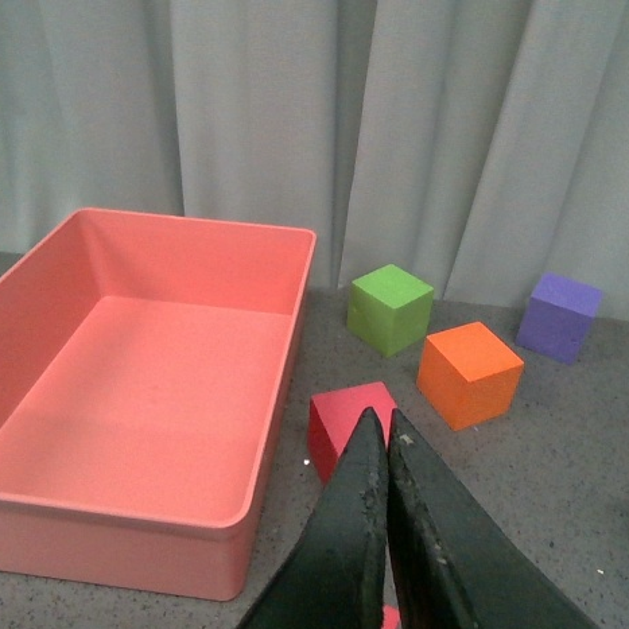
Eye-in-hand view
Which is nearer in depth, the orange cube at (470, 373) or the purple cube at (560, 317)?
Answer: The orange cube.
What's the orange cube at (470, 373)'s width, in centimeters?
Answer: ~8.3 centimetres.
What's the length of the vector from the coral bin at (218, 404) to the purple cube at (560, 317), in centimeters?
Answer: ~34.6 centimetres.
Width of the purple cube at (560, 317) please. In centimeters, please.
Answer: ~6.4 centimetres.
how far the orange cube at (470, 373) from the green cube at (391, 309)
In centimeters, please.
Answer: ~11.1 centimetres.
